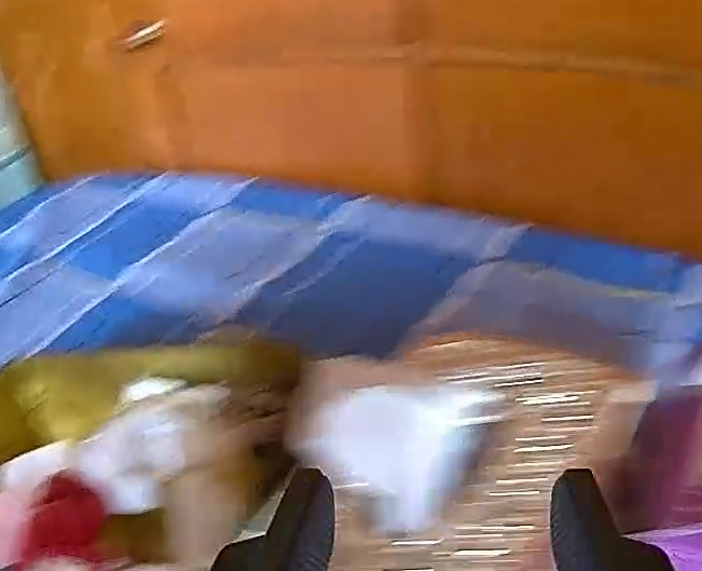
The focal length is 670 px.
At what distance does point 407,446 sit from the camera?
23.4 centimetres

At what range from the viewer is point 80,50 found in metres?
1.527

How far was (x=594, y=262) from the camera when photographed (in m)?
0.513

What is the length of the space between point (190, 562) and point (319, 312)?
9.81 inches

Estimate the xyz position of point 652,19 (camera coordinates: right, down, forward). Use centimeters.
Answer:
(21.8, -20.1, 42.8)

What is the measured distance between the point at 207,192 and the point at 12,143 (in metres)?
3.223

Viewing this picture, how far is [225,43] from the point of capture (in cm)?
71.1

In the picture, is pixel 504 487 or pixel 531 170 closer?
pixel 504 487

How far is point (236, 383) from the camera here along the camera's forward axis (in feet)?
1.501

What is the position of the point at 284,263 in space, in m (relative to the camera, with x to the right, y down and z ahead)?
(-0.061, -0.020, 0.606)

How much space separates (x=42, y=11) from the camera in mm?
1539

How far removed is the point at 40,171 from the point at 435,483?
84.63 inches

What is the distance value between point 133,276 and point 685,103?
538mm

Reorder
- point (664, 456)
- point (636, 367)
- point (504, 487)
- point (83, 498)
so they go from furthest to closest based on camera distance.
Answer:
point (636, 367) → point (83, 498) → point (504, 487) → point (664, 456)

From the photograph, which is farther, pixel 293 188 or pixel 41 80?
pixel 41 80

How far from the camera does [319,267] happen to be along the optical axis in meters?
0.589

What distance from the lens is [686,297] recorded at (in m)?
0.452

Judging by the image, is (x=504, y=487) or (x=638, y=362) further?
(x=638, y=362)

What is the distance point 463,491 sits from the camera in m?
0.237

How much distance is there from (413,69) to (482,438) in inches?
16.50

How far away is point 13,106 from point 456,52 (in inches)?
73.46

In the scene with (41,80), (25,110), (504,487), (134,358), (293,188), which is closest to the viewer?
(504,487)

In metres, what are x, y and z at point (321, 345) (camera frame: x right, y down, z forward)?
(-0.022, 0.045, 0.498)
